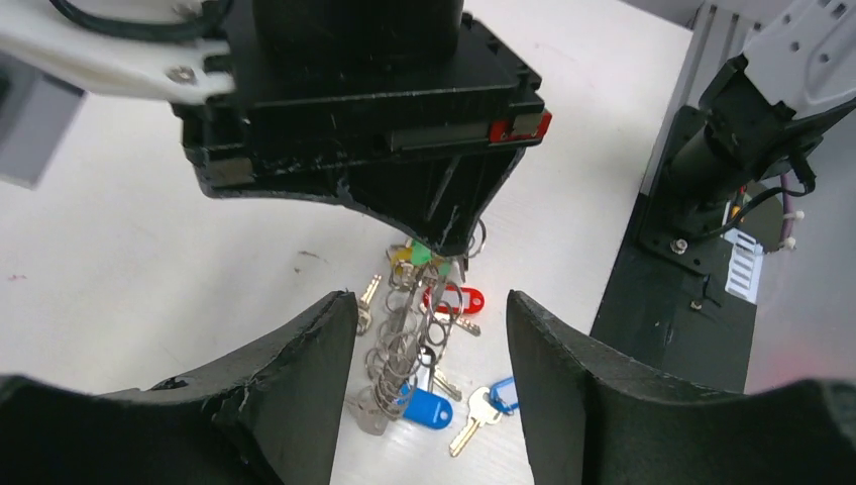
How far across, left or right, is the red-tagged key at pixel (473,298) from the jaws (millimetres)? Digits only. Positive means right.
33

Robot, how far forward along the approach axis is the blue-tagged key at pixel (504,391) from your fingertips (millimetres)? Digits only.
46

Operator question: is the blue-tagged key at pixel (504,391) on the right of the gripper? (Y/N)
Y.

In the direction the gripper is pointing, how far off is the red-tagged key at pixel (473,298) (millimetres)? Digits only.
116

